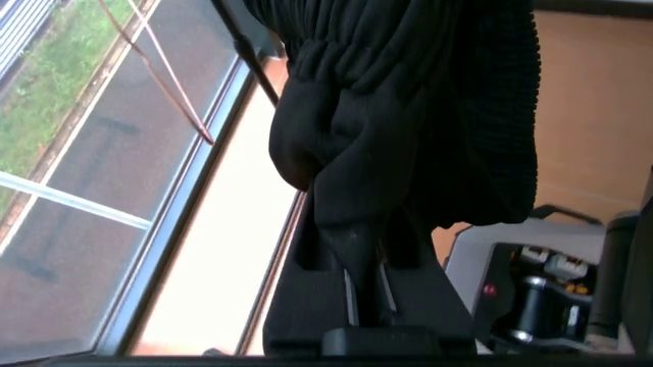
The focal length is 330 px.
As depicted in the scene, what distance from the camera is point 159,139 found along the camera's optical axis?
51.41 inches

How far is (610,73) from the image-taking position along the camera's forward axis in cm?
126.5

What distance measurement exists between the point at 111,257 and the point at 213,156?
562mm

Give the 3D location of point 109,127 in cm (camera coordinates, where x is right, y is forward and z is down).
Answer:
(-70.2, 109.3, -18.3)

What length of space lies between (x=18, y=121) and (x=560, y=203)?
1.643m

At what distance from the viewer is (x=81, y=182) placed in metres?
1.056

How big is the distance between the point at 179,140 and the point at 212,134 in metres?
0.145

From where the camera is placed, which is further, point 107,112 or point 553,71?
point 553,71

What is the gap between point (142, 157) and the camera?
1.254 m

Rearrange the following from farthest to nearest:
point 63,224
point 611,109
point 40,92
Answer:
point 611,109 > point 63,224 > point 40,92

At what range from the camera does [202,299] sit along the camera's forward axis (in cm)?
131.7

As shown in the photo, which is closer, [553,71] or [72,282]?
[72,282]

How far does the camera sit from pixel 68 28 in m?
0.892

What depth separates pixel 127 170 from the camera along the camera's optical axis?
1206 mm

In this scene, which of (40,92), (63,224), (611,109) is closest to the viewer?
(40,92)

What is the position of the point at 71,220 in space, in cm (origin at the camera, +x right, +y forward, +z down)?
(-80.2, 105.9, 12.0)

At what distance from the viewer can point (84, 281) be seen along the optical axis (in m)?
1.160

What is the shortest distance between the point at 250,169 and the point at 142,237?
0.517 meters

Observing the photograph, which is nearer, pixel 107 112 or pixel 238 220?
pixel 107 112

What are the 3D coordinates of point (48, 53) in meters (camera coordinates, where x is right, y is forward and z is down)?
(-0.711, 0.860, -0.337)

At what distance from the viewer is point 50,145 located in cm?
93.7

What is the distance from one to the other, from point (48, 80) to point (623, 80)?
74.90 inches

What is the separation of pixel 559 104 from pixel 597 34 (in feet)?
1.131
